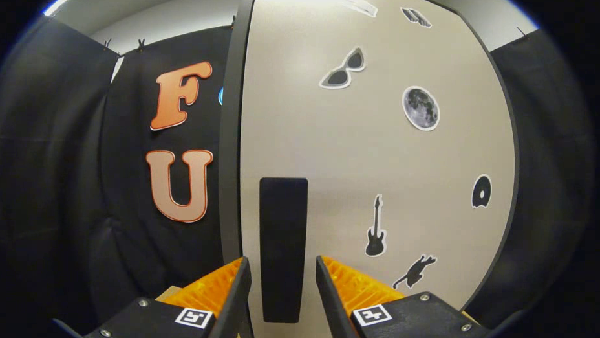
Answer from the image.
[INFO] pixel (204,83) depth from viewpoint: 66.3 cm.
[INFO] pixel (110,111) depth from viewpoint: 62.6 cm.
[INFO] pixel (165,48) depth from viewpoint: 68.1 cm.
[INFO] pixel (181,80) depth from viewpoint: 66.5 cm.
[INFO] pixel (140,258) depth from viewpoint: 61.2 cm.
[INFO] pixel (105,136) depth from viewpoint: 61.0 cm.
